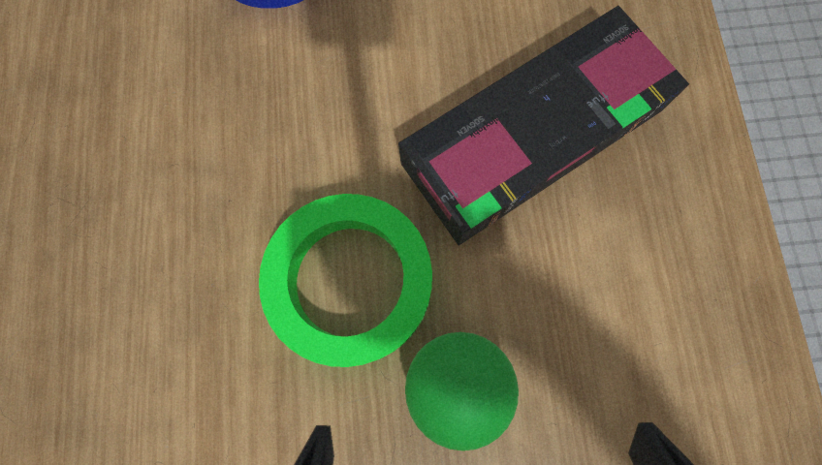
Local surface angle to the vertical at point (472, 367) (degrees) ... 65
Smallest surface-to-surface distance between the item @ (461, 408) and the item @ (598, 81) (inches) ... 2.4
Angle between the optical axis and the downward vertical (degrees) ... 13
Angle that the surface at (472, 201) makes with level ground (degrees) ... 0
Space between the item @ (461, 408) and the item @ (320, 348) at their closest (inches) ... 0.4
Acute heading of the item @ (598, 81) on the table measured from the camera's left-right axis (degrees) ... 34
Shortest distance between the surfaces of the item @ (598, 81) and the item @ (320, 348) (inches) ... 0.8
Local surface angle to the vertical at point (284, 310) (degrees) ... 90
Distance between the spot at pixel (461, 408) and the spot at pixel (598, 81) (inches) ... 9.0
